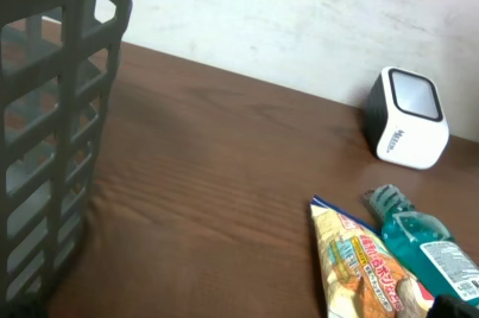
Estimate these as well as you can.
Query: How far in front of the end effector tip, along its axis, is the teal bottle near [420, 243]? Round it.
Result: Roughly 20cm.
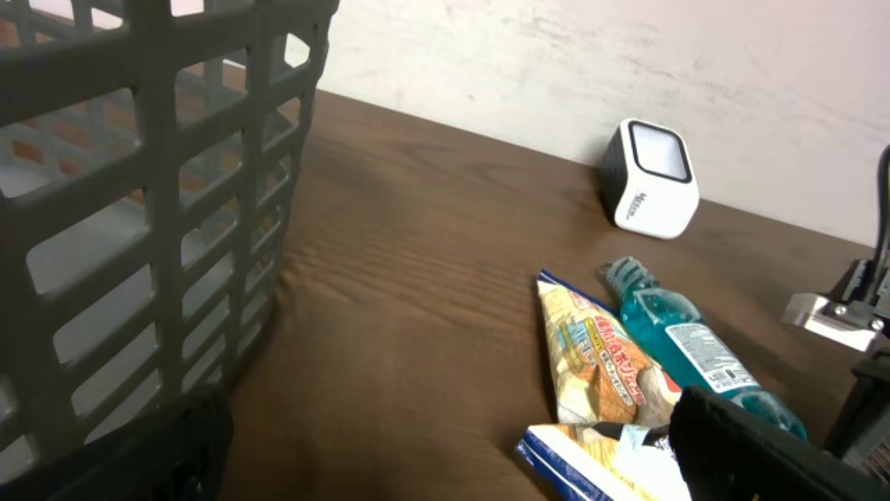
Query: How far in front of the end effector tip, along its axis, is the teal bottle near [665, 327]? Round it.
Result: Roughly 20cm.
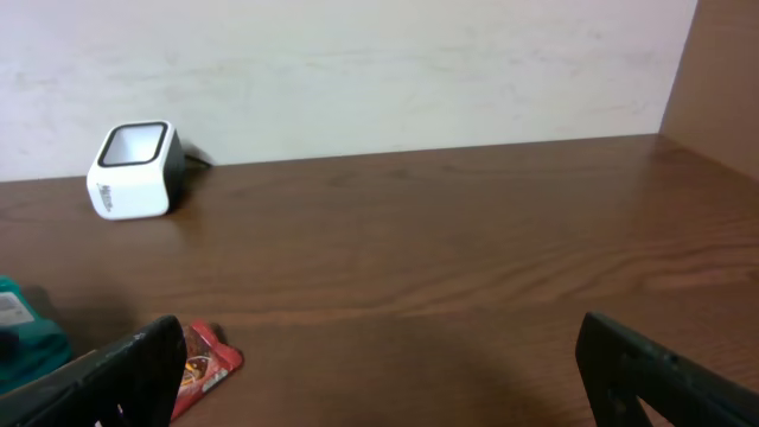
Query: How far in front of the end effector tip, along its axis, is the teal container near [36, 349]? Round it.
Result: Roughly 14cm.
